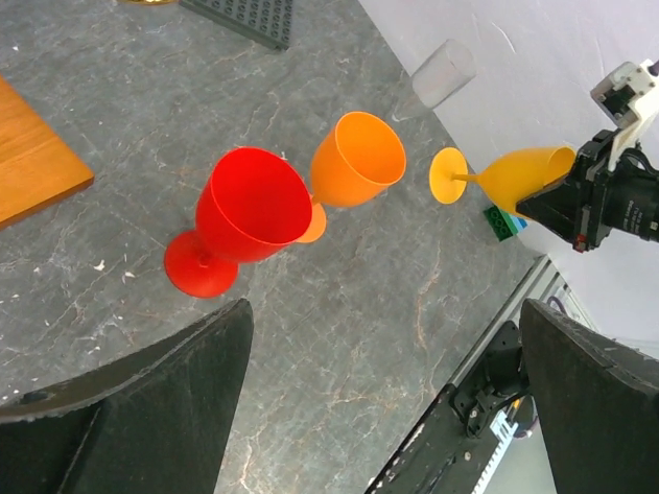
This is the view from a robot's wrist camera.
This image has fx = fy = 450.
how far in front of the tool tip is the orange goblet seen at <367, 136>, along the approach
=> 32.4 centimetres
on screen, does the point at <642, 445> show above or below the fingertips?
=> below
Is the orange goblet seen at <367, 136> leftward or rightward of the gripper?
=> left
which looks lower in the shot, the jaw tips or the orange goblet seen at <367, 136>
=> the jaw tips
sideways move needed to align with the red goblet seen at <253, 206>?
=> 12.2 centimetres left
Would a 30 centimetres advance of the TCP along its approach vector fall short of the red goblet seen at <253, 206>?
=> no
